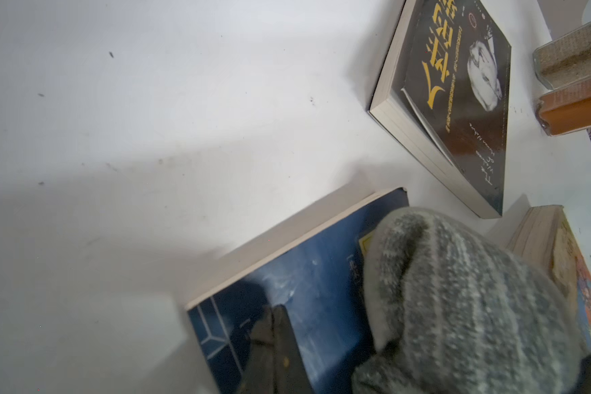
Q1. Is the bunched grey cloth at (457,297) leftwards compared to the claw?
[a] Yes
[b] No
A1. b

